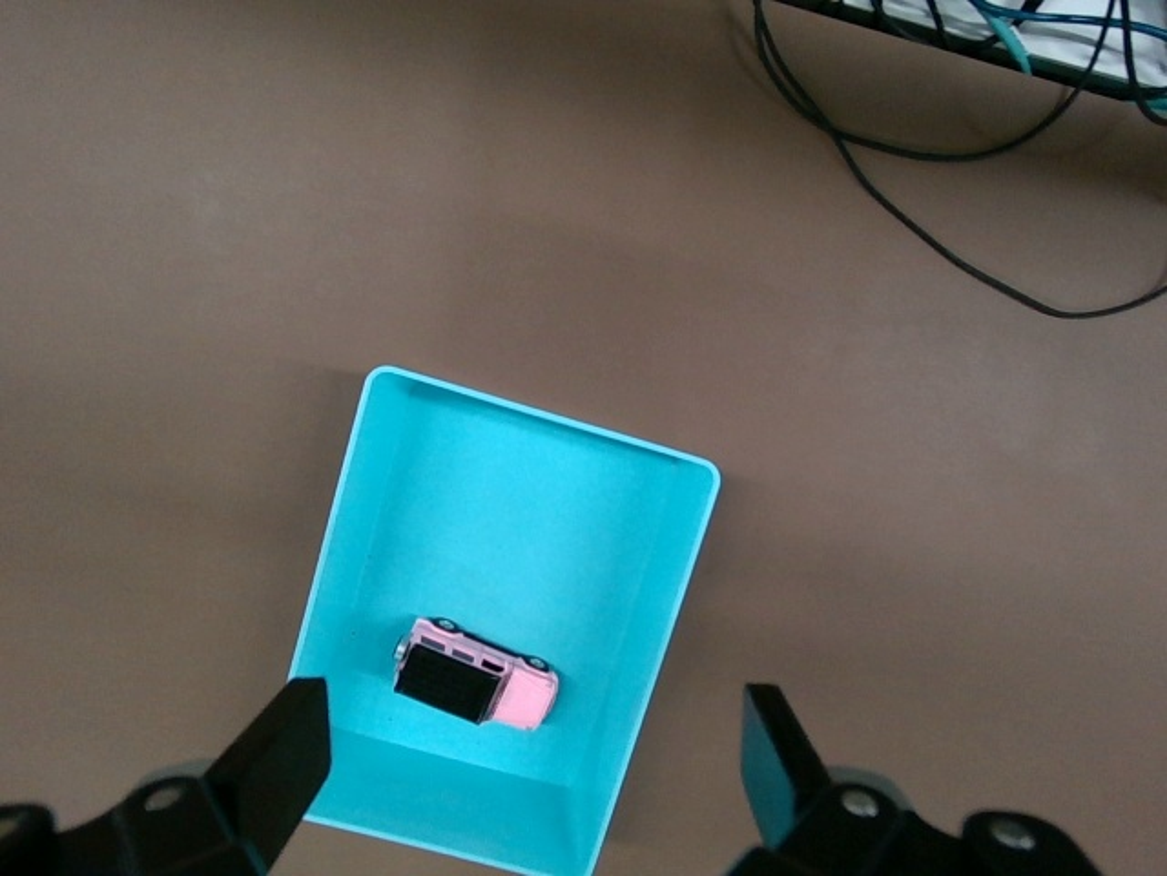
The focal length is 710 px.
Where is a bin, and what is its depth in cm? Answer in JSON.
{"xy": [513, 521], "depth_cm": 56.2}
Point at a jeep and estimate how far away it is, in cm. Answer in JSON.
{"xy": [480, 672], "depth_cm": 51.8}
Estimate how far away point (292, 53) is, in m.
0.520
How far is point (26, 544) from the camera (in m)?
0.552
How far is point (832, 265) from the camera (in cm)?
55.1
